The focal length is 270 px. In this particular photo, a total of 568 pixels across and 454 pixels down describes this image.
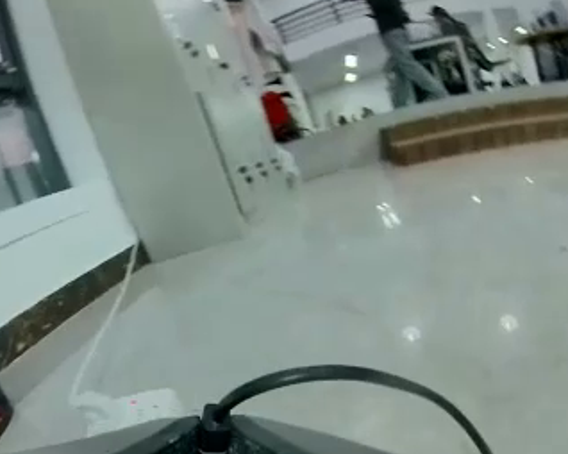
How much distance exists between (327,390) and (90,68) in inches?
44.03

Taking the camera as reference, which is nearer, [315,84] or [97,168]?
[97,168]

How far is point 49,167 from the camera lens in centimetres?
88.2

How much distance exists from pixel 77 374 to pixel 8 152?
1219mm

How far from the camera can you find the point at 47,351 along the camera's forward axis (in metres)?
0.398

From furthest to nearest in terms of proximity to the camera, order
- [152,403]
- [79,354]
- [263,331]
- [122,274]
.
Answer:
[122,274] > [79,354] > [263,331] > [152,403]

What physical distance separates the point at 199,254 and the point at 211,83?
1.909ft

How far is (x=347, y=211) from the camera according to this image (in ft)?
2.424

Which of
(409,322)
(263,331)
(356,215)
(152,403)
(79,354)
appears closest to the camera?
(152,403)

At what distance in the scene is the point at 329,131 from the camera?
6.001 feet

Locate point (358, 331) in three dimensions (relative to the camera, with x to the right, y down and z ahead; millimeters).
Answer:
(76, 99, 252)

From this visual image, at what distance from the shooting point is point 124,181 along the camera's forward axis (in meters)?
0.841

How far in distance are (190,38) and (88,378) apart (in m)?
1.022

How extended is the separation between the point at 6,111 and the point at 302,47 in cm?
716.9

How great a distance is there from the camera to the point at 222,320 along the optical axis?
0.346m

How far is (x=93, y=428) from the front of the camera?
0.148m

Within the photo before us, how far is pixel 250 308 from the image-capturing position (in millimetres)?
359

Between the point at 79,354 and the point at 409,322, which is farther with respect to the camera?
the point at 79,354

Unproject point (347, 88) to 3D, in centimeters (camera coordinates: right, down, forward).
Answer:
(170.5, -357.8, 693.9)

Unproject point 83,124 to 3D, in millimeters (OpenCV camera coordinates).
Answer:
(-713, -422, 820)

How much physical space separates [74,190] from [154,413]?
2.780 feet

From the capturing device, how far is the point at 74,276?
63.0 cm

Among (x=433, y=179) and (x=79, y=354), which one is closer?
(x=79, y=354)
